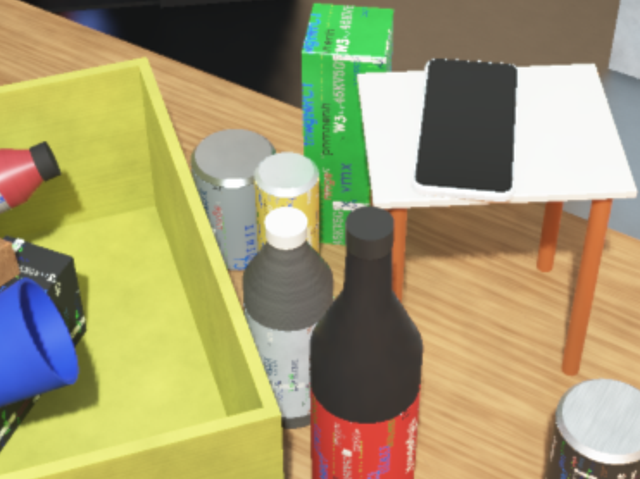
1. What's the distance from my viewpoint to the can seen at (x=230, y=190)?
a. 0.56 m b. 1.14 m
b
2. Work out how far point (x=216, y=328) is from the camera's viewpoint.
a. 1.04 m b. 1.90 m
a
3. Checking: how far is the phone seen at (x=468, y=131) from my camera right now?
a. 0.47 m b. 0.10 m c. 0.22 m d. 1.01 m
d
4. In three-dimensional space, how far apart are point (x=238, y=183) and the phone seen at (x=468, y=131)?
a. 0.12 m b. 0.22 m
b
